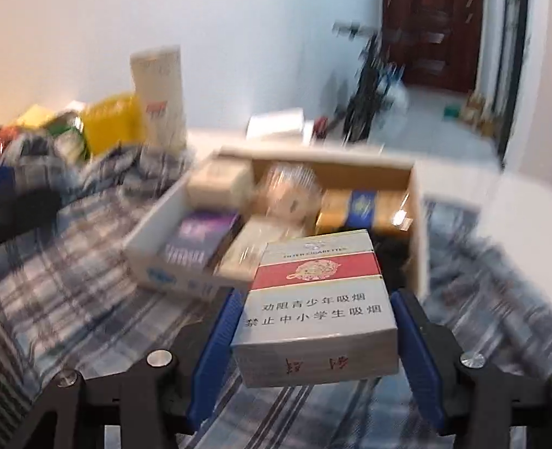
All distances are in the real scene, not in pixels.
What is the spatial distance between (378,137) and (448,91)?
184.5 centimetres

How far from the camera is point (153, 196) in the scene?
41.2 cm

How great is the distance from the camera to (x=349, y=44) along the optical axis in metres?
2.557

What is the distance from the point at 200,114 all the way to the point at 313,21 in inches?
47.07

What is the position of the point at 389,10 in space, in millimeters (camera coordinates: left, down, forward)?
(-1289, -2529, 3209)

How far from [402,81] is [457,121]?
124.6cm

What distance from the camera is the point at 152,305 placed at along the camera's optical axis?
0.269 metres

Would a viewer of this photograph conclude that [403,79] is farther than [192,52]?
Yes

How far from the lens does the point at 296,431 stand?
0.177 m

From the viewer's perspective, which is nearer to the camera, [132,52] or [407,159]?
[407,159]

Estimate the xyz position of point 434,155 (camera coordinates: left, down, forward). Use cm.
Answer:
(-112.5, -49.2, 216.8)

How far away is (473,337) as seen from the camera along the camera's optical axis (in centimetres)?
18.8

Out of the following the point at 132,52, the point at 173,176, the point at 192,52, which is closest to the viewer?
the point at 173,176

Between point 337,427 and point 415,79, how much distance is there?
419.6 centimetres

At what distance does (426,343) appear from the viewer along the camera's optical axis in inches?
3.09

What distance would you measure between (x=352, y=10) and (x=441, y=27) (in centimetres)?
145.3

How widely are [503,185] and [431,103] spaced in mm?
3323

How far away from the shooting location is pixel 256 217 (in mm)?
342

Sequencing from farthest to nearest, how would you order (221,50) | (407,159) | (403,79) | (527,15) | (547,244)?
(403,79), (527,15), (221,50), (407,159), (547,244)

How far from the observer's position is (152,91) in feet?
1.506

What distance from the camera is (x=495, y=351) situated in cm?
18.0

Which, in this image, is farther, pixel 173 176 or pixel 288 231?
pixel 173 176

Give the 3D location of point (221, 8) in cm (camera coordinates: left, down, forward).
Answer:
(23.9, -85.3, 112.8)
